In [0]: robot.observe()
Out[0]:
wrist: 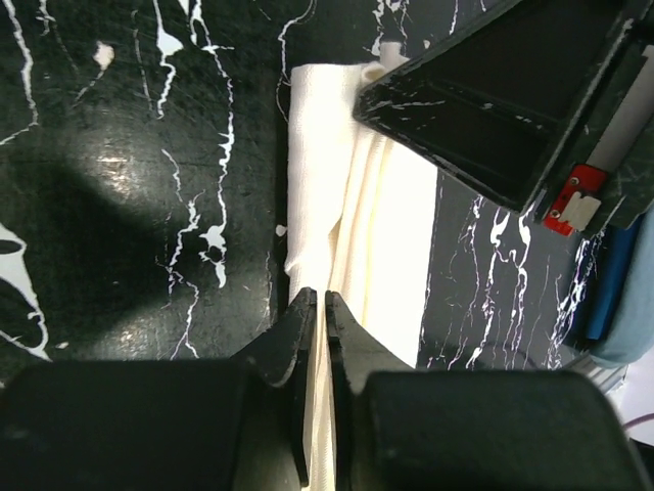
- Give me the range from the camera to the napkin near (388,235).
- 196 mm.
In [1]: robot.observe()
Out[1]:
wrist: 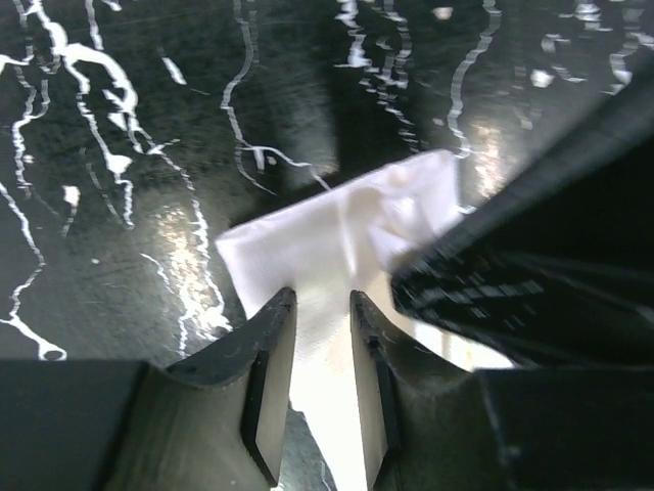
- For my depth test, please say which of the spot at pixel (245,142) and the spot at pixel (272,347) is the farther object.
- The spot at pixel (245,142).
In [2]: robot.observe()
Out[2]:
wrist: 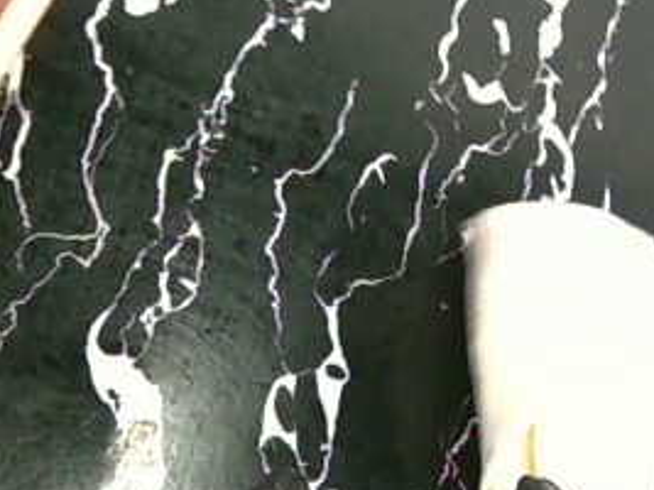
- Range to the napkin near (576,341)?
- 286 mm.
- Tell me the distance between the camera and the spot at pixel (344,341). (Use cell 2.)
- 299 mm.
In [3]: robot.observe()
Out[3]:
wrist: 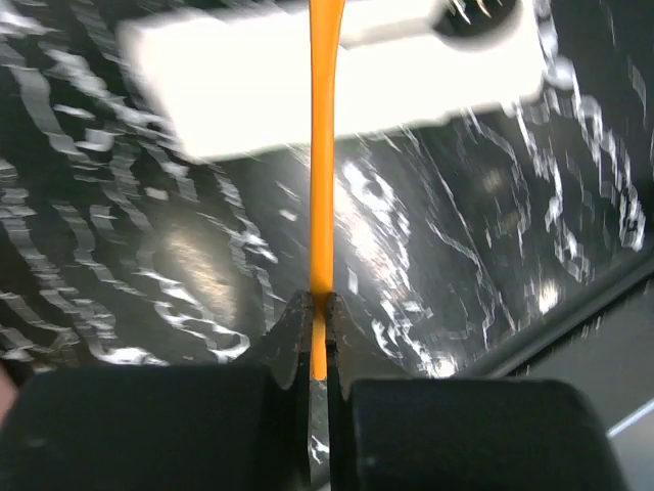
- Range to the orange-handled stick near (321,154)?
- 126 mm.
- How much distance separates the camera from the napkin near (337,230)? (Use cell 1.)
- 156 mm.
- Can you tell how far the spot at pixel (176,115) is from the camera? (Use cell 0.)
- 140 mm.
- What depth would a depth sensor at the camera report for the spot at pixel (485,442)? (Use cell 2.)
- 291 mm.
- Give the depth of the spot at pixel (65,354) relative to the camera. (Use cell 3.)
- 279 mm.
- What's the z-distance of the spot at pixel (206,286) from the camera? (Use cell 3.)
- 288 mm.
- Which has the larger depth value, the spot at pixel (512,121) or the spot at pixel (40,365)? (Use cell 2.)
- The spot at pixel (512,121).
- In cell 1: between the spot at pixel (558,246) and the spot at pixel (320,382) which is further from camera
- The spot at pixel (320,382).
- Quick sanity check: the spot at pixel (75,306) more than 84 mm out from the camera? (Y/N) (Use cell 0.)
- Y.
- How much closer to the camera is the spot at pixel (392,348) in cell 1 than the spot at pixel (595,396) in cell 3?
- 292 mm.
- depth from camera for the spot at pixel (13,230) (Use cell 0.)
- 119 mm.
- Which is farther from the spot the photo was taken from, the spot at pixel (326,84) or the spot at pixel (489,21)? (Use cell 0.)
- The spot at pixel (326,84).
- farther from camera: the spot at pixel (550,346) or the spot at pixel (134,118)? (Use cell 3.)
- The spot at pixel (550,346).
